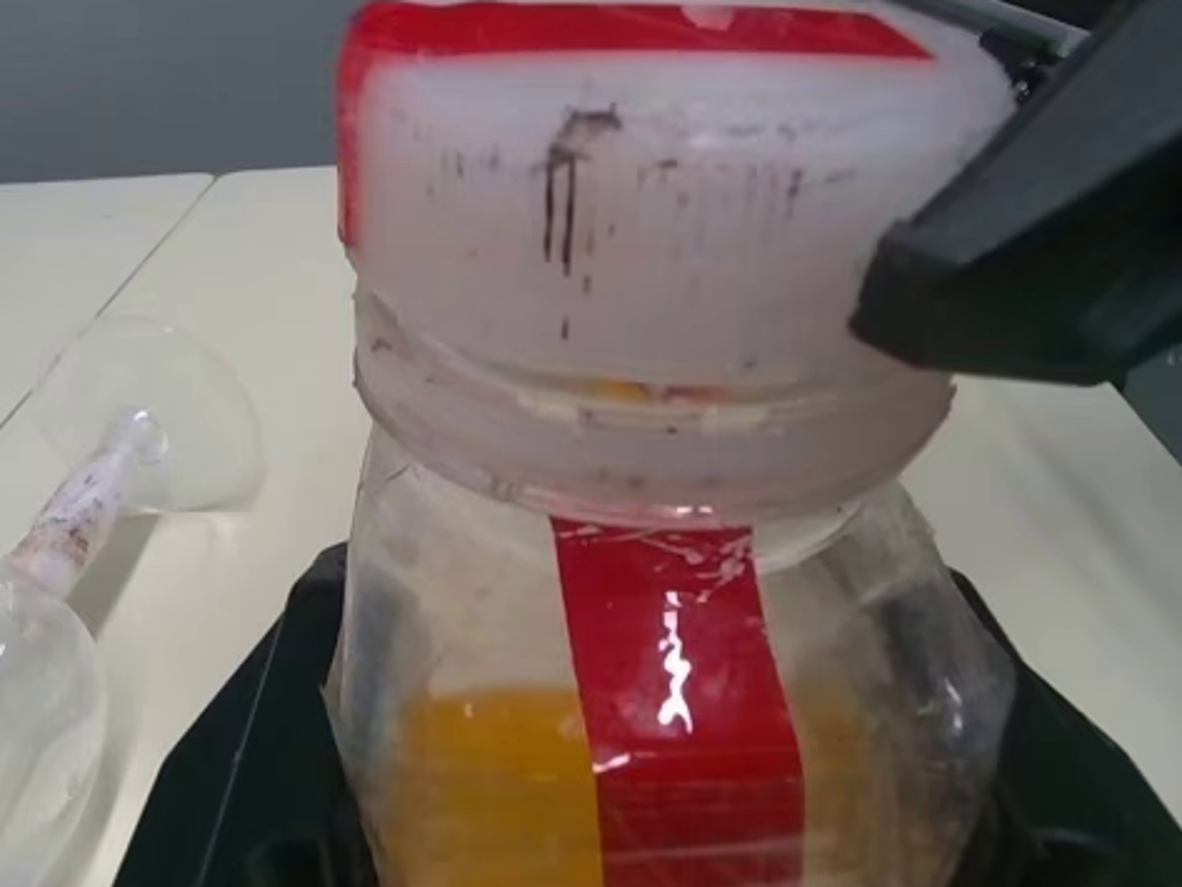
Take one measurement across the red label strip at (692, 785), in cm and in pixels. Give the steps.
Real span ≈ 1.1 cm
Edges: (598, 796), (799, 773)
Apparent span = √((799 − 598)² + (796 − 773)²) = 202 px
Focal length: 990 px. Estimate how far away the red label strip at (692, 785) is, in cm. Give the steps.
Distance from the camera = focal length × real span ÷ apparent span = 990 × 1.1 ÷ 202 = 5.4 cm
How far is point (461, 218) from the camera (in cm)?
5.4
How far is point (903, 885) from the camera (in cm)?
6.1
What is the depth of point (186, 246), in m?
0.514
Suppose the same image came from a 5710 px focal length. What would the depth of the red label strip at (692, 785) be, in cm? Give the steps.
Distance from the camera = focal length × real span ÷ apparent span = 5710 × 1.1 ÷ 202 = 31.1 cm
